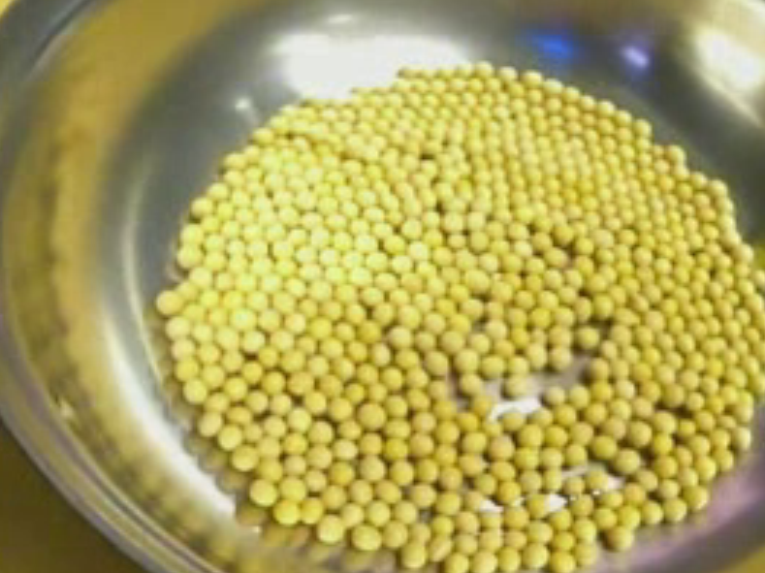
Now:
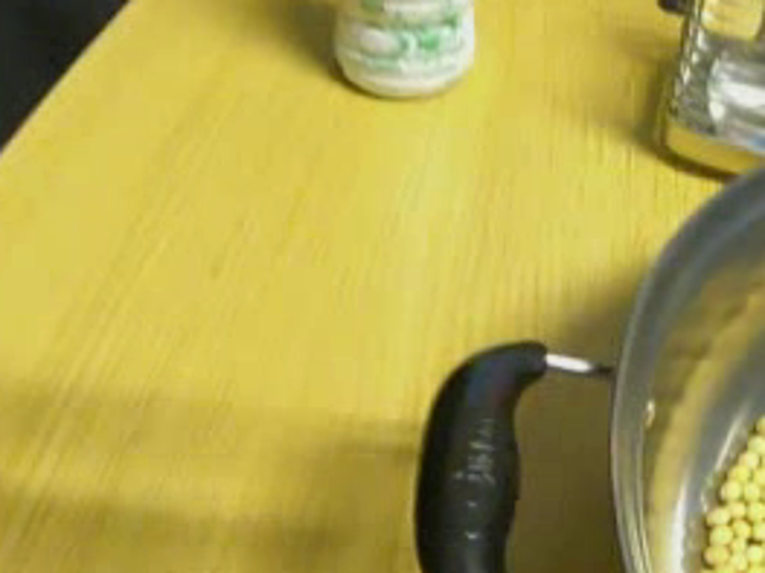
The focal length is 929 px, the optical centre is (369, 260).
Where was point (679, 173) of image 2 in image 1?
out of view
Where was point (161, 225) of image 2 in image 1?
out of view
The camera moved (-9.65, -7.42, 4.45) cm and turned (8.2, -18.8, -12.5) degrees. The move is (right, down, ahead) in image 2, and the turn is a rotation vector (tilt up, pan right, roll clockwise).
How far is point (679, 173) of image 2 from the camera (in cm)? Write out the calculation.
Same point in image 1: out of view, so can't triangulate
Estimated depth ~ 36.9 cm
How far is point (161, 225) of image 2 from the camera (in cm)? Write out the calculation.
Same point in image 1: out of view, so can't triangulate
Estimated depth ~ 32.8 cm
